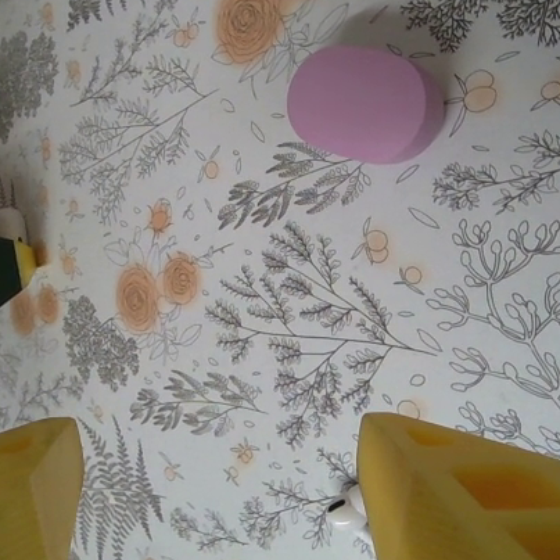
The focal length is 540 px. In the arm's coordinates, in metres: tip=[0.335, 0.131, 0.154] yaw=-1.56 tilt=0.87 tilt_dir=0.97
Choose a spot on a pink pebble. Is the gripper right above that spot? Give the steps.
Pink pebble: at (365, 103)
Going straight down, the gripper lands at: (489, 332)
Offset right in the picture ≈ -0.032 m
Offset up in the picture ≈ 0.084 m
Picture right, in the arm's axes = (cos(yaw), sin(yaw)) = (cos(-1.56), sin(-1.56)) = (0.011, -1.000)
Picture up, in the arm's axes = (-sin(yaw), cos(yaw)) = (1.000, 0.011)
Move = offset right × picture right + offset up × picture up = -0.032 × (0.011, -1.000) + 0.084 × (1.000, 0.011) = (0.084, 0.033) m
Target = tip + move = (0.335, 0.131) + (0.084, 0.033) = (0.419, 0.164) m
Length of the move = √(0.084² + 0.033²) = 0.090 m
Lined up (within 0.02 m)? 0.090 ≥ 0.02, so no
